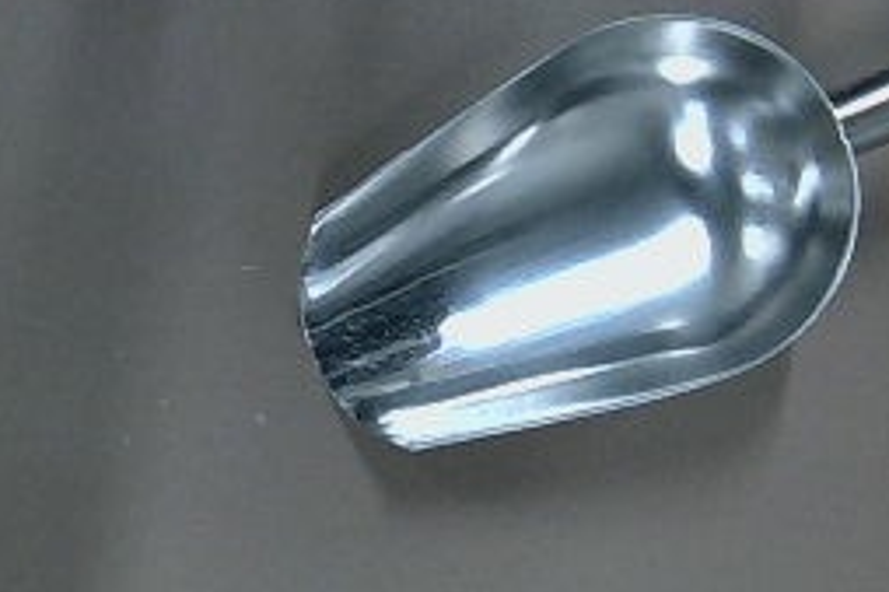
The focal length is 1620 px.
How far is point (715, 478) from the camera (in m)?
0.450
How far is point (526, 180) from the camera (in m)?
0.432
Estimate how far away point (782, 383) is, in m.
0.452
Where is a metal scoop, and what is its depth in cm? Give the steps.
Position in the image: (628, 229)
Opposite edges: (702, 20), (803, 326)
Size in the image = √((803 − 702)² + (326 − 20)²) = 322 px
Real size ≈ 8.4 cm
Distance = focal length × real size ÷ size in the image = 1620 × 8.4 ÷ 322 = 42.3 cm
